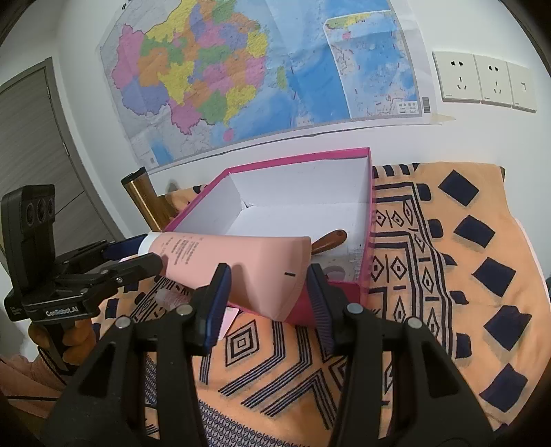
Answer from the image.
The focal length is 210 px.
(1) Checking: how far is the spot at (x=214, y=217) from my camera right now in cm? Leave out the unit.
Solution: 40.8
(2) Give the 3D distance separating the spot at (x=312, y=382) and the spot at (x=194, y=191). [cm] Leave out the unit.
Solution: 53.3
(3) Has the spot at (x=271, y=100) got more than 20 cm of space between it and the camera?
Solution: yes
